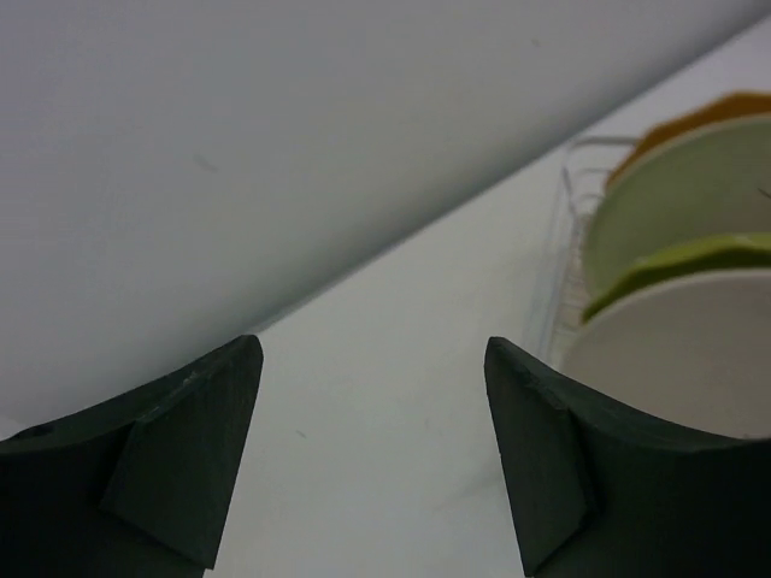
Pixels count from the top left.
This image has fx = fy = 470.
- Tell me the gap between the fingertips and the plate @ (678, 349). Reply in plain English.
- Distance from the claw tips to the plate @ (678, 349) is estimated at 22.0 cm.
